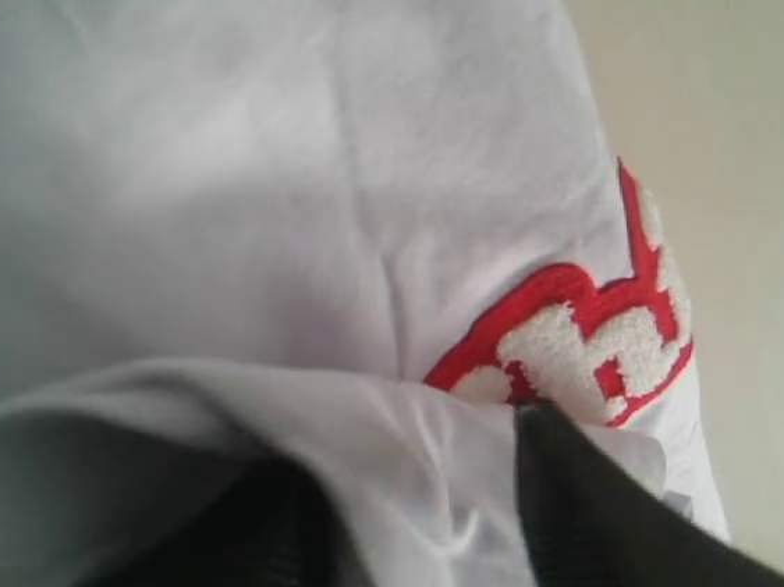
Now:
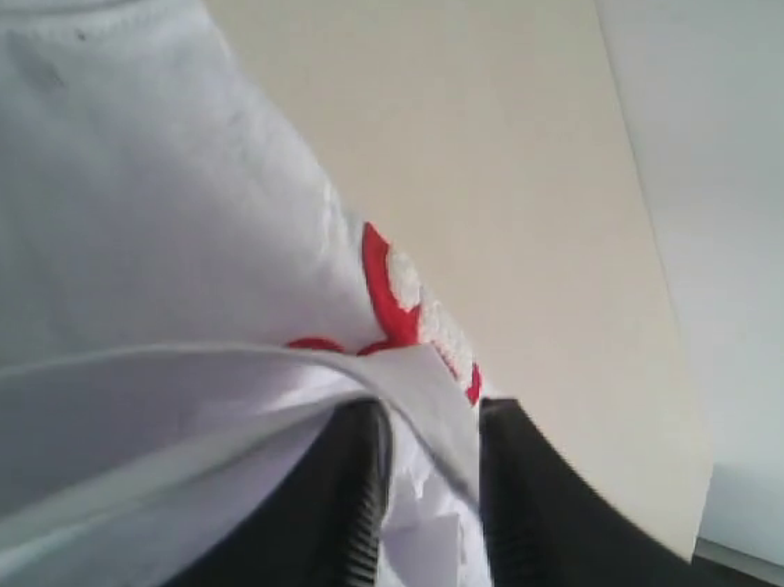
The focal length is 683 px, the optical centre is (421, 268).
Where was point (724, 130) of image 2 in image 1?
out of view
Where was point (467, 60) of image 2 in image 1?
[692, 9]
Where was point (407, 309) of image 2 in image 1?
[652, 248]
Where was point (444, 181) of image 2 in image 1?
[656, 135]
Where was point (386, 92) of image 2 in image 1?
[622, 30]
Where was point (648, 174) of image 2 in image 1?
out of view
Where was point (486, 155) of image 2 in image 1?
[693, 114]
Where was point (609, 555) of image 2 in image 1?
on the gripper
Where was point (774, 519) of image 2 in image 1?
out of view
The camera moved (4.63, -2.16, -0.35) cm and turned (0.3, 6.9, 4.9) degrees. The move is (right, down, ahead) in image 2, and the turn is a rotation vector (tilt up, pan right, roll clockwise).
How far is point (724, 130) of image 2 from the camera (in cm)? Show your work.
Match in image 1: out of view, so can't triangulate
Estimated depth ≈ 41.9 cm
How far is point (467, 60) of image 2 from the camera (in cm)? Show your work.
Match in image 1: (692, 9)
Lens distortion: small
Without the rotation = (692, 9) rotated by (-0.3, -6.9, -4.9) degrees = (579, 5)
Disparity in x = 579 - 467 = 112 px
Pixels from centre = 579 - 421 = 158 px
Depth = (focal length · move right - pixels from centre · move ahead) / disparity = (683 · 4.63 - 158 · (-0.35)) / 112 = (3162.29 - (-55.3)) / 112 = 3217.59 / 112 = 28.7 cm
